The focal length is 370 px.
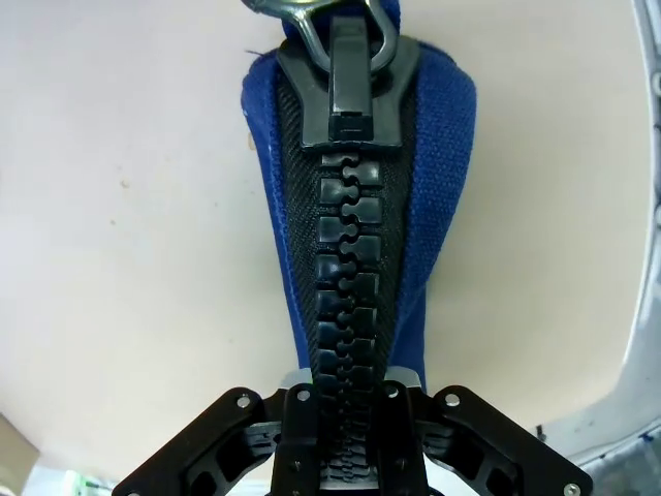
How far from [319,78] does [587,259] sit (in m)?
0.209

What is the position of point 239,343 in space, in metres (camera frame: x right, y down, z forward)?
(-0.058, 0.056, 0.232)

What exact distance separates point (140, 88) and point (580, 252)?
26.4 cm

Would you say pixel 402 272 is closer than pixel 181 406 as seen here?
Yes

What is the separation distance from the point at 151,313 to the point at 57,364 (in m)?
0.136

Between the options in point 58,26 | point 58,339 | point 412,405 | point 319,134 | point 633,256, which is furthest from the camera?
point 58,339

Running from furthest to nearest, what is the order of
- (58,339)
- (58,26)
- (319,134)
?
(58,339) > (58,26) > (319,134)

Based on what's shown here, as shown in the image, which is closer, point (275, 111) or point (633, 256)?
point (275, 111)

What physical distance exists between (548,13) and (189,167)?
0.198 metres

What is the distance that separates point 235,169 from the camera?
178 mm

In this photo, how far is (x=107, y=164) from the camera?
176mm

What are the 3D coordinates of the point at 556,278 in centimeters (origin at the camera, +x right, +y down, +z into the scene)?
(14.0, 1.4, 20.5)

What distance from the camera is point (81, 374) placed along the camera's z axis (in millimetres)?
257

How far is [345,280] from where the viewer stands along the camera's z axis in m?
0.078

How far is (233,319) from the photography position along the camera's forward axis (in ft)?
0.729

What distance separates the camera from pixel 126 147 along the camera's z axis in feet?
0.562

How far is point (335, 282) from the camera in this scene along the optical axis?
0.258 ft

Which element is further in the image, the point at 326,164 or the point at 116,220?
the point at 116,220

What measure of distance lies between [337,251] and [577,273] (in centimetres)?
20.1

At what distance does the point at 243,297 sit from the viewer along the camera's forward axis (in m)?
0.214

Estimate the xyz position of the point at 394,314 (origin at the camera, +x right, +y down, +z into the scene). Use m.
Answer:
(0.015, 0.014, 0.086)

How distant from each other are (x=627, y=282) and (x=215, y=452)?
27.0 centimetres

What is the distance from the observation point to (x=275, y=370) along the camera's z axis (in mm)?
242
